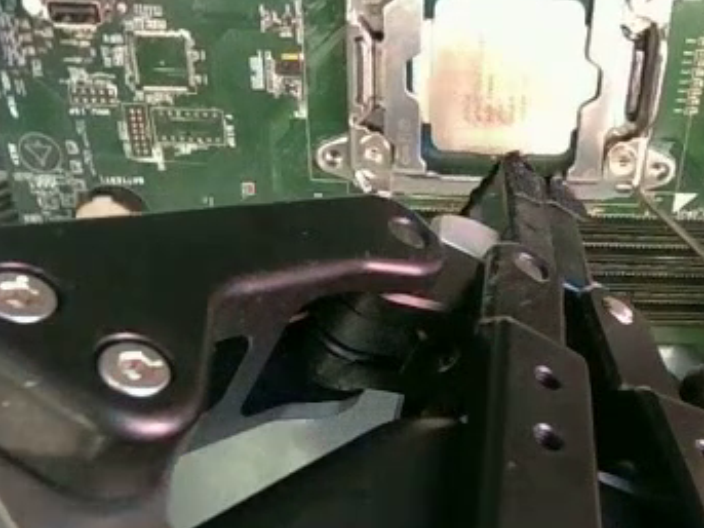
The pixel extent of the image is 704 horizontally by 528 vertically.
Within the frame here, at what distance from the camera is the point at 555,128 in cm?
21.5

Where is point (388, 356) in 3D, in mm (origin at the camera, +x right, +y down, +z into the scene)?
(5, 12, 111)

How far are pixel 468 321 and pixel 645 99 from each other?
13.0 centimetres

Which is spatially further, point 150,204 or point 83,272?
point 150,204

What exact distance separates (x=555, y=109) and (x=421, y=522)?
0.160 metres

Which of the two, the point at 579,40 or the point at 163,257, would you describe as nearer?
the point at 163,257

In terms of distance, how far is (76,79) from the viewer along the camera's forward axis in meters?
0.234

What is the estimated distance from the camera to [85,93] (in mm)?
236

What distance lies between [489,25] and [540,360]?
0.432 ft

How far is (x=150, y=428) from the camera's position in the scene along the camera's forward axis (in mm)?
69

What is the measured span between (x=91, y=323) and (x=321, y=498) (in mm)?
25

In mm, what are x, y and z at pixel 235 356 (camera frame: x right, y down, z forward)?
(-13, 10, 95)

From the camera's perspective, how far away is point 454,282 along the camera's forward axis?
0.380 ft

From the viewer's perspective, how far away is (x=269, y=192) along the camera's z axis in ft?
0.804

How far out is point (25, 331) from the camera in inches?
2.81

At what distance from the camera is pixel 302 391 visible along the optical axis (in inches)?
4.20

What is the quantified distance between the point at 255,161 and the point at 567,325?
5.48 inches

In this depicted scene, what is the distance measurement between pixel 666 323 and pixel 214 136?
0.492 ft

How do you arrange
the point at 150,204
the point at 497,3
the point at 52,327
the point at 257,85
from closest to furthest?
the point at 52,327, the point at 497,3, the point at 257,85, the point at 150,204

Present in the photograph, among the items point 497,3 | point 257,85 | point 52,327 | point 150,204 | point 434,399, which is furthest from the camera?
point 150,204

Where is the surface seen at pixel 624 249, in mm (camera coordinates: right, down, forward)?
(82, -4, 238)

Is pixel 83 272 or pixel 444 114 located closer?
pixel 83 272

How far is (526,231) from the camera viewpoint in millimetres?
134
